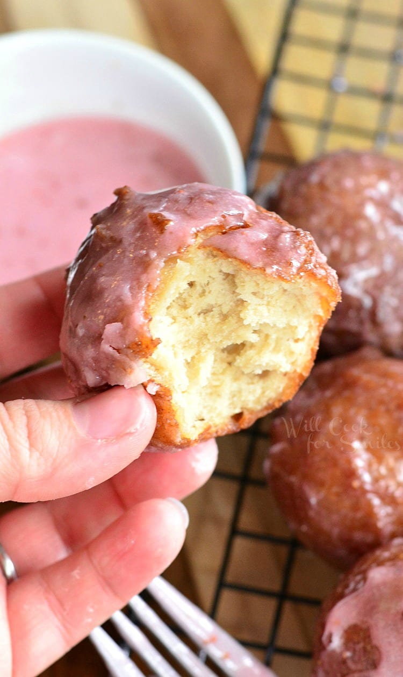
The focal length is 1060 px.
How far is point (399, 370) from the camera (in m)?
0.25
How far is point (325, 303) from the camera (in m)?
0.20
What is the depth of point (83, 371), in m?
0.20
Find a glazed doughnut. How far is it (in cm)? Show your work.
Pixel: (196, 307)
Edges: (68, 293), (324, 321)
Apparent size = √((324 − 68)² + (321 − 293)²) = 258 px
Physical size ≈ 4.8 cm
Depth = focal length × physical size ÷ apparent size = 1060 × 4.8 ÷ 258 = 19.7 cm
